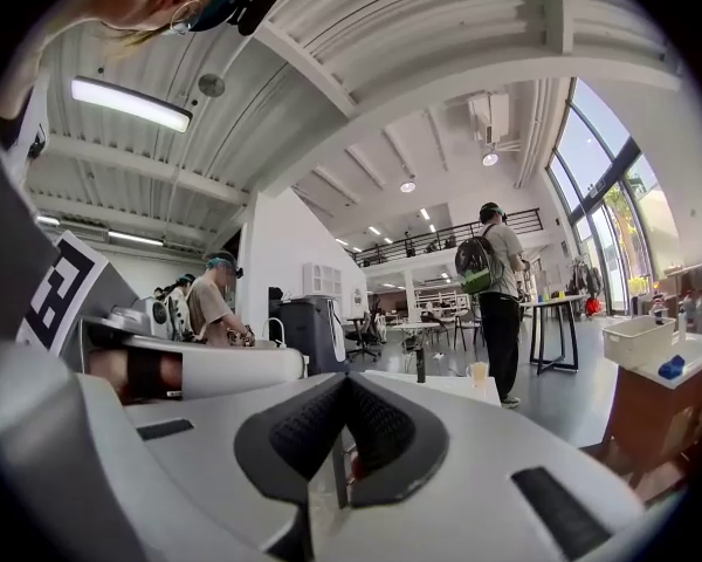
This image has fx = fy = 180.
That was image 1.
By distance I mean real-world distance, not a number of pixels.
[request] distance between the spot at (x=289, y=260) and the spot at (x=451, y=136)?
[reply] Roughly 628 cm.
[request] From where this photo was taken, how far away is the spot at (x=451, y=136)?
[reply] Roughly 432 cm.
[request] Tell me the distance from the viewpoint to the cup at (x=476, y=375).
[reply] Roughly 63 cm.
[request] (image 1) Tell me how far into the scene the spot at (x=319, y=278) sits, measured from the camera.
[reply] Roughly 362 cm.
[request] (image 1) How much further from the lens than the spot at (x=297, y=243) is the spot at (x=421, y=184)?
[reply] Roughly 313 cm.
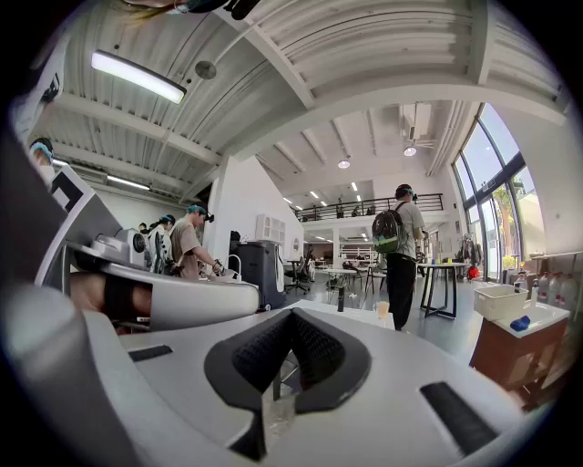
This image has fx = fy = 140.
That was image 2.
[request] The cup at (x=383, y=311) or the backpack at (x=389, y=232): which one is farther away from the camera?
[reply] The backpack.
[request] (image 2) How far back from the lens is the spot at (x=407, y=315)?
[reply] Roughly 107 cm.
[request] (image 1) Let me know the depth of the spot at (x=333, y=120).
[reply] Roughly 126 cm.
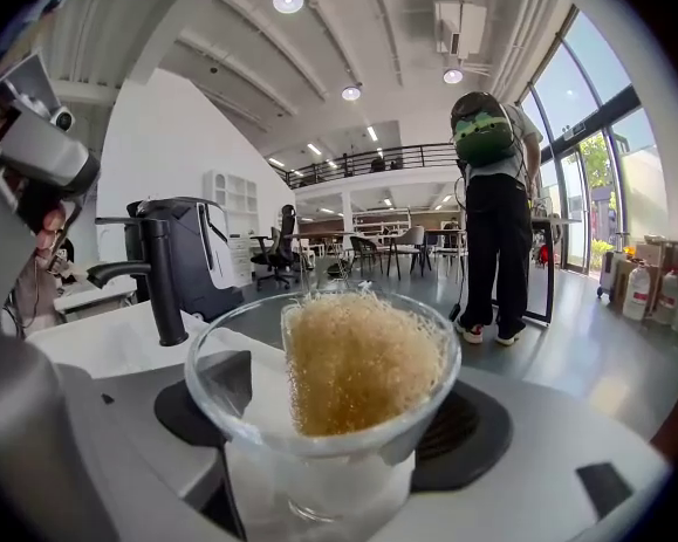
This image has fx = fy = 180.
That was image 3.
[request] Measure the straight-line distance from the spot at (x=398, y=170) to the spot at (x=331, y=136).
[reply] Roughly 345 cm.
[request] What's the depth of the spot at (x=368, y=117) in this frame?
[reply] Roughly 509 cm.
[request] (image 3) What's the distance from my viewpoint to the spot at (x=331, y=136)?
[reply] Roughly 626 cm.
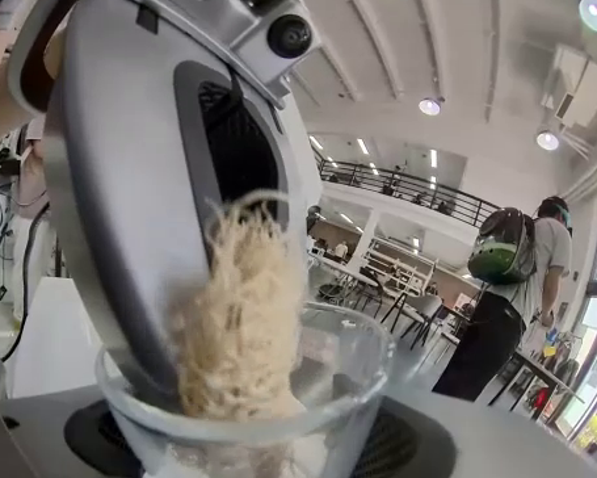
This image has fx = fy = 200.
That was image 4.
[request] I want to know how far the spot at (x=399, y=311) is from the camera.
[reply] Roughly 241 cm.
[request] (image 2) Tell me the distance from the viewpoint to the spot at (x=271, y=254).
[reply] Roughly 203 cm.
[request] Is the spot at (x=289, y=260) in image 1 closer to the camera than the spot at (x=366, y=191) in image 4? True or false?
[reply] True.
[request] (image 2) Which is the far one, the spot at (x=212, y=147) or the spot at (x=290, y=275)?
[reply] The spot at (x=290, y=275).
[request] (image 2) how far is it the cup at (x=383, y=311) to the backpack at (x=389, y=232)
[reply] Roughly 76 cm.
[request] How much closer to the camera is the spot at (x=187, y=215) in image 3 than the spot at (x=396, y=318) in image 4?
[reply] 137 cm.
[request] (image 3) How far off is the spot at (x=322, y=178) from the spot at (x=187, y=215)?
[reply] Roughly 619 cm.
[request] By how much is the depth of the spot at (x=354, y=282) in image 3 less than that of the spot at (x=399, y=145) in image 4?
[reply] 432 cm.
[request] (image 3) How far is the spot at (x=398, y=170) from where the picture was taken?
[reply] Roughly 500 cm.
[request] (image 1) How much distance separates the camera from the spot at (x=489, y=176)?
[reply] Roughly 522 cm.
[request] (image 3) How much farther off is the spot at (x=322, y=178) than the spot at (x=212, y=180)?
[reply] Roughly 419 cm.
